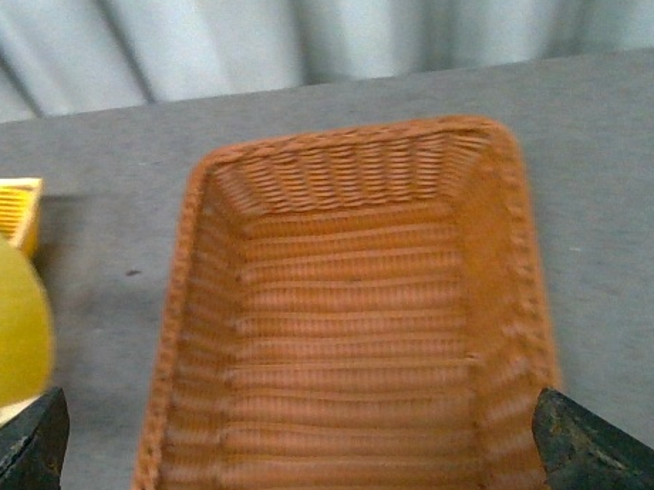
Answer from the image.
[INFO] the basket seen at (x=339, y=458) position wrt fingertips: 53mm right, then 217mm down, then 184mm forward
